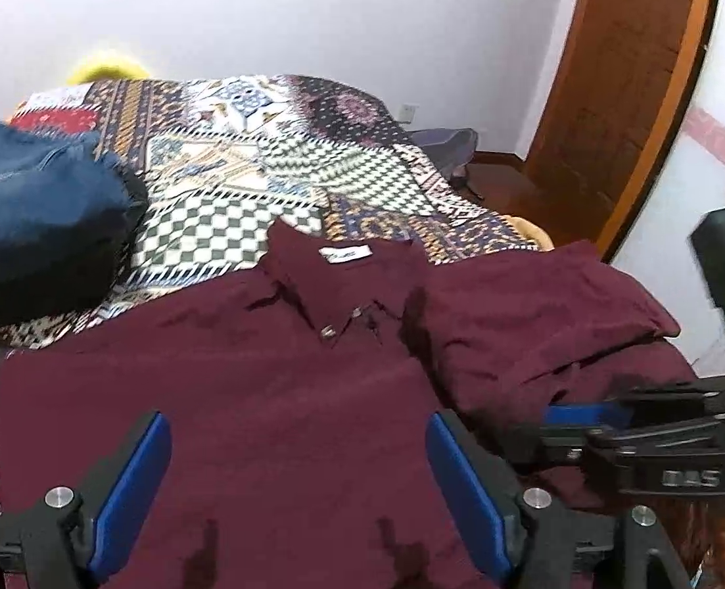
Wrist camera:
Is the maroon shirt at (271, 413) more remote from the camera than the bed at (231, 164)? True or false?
false
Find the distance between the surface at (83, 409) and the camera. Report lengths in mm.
203 mm
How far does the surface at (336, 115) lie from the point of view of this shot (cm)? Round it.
70 cm
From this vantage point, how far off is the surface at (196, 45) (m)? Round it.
1.11 m
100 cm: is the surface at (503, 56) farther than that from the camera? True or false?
true
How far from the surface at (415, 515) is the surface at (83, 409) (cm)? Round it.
21 cm
